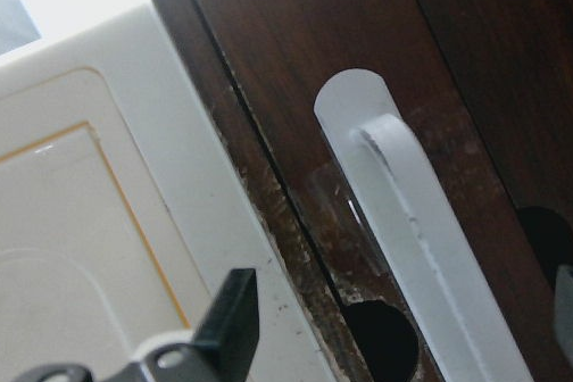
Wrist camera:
What do the fingertips have to move, sideways, up/down and forward/back, to reach the handle at 382,158? Use a full sentence. The displacement from the fingertips to the handle at 382,158 in the end-effector frame is 0.7 centimeters to the left, 2.9 centimeters up and 2.1 centimeters forward.
